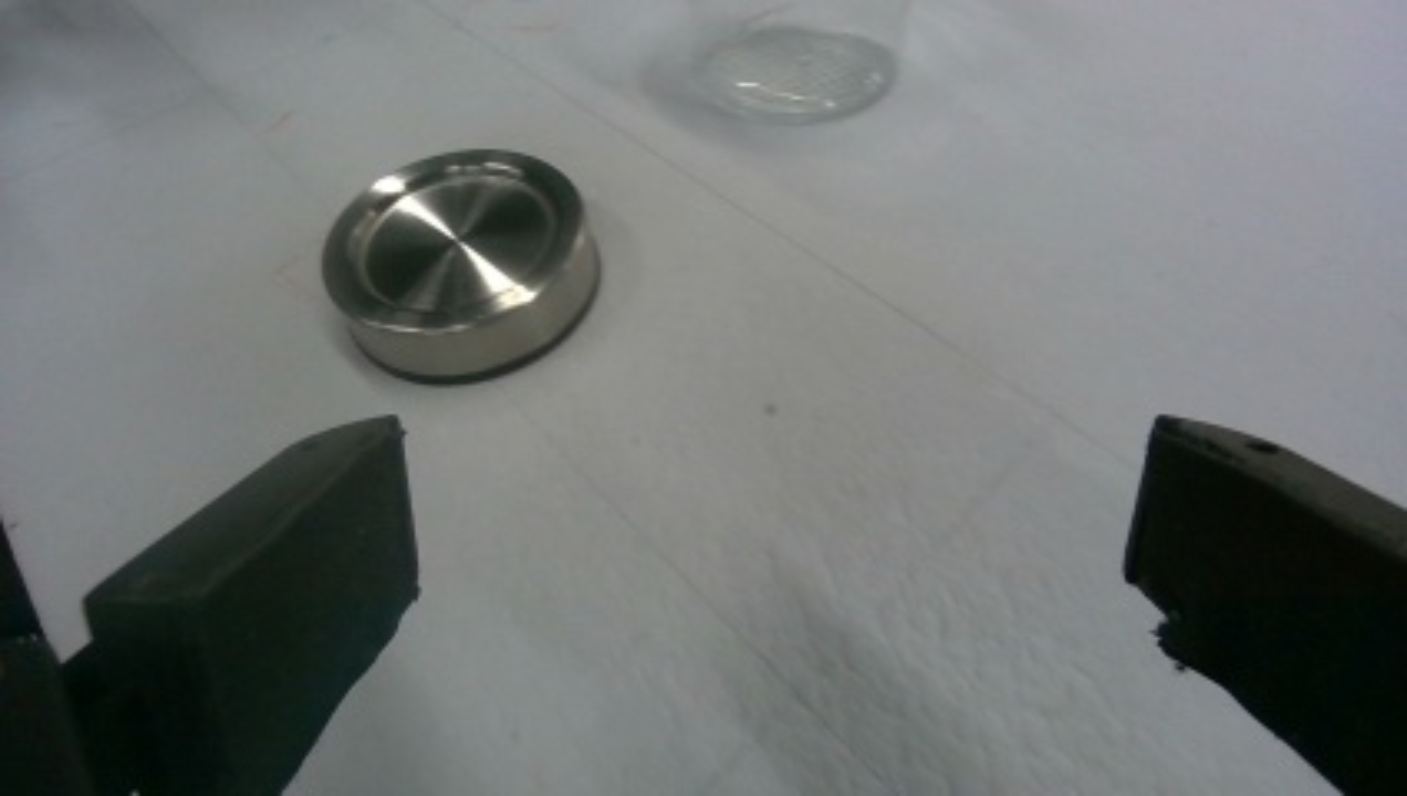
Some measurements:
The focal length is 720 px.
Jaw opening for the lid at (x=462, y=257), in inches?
2.6
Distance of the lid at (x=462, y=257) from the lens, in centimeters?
19.2
